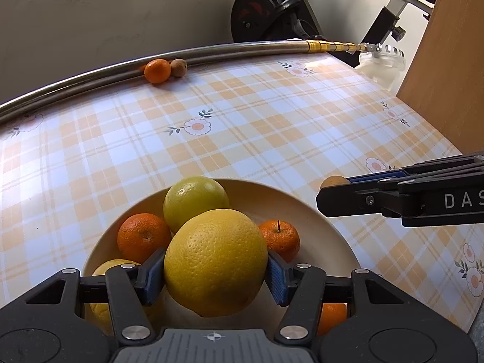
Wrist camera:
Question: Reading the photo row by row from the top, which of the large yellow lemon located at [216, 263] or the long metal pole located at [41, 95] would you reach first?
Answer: the long metal pole

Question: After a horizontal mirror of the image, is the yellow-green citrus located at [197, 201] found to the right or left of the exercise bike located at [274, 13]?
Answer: right

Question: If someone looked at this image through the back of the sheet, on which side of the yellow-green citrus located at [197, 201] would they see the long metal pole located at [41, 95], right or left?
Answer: right

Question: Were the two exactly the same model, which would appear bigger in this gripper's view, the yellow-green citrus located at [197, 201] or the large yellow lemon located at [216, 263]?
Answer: the large yellow lemon

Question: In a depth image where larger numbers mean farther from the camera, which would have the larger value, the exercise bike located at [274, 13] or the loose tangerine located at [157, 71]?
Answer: the exercise bike

